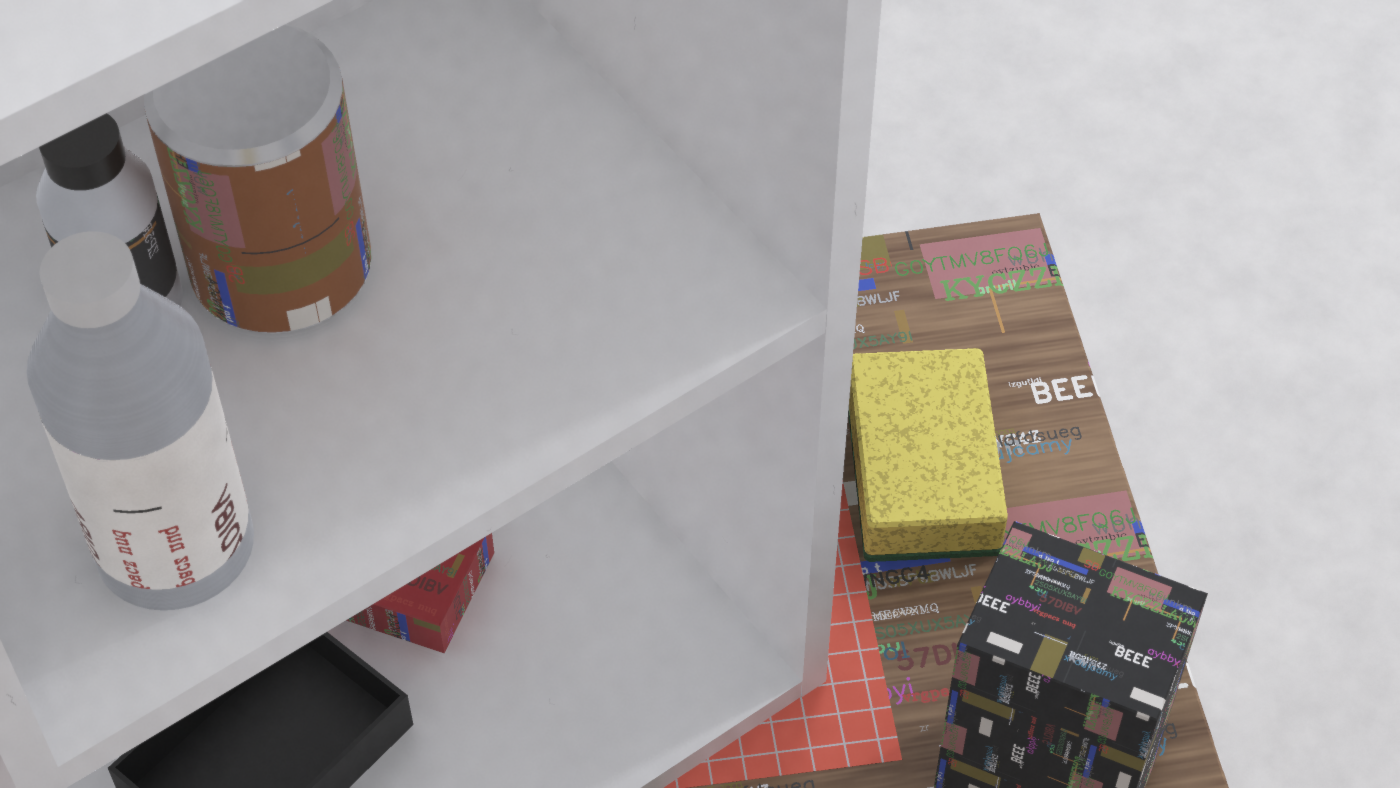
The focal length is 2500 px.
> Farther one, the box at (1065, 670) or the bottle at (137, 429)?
The box
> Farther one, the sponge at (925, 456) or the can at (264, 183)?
The sponge
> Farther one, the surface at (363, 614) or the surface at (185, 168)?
The surface at (363, 614)
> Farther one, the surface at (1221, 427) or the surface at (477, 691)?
The surface at (1221, 427)
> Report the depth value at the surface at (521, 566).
130 cm
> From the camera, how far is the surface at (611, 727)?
124 cm
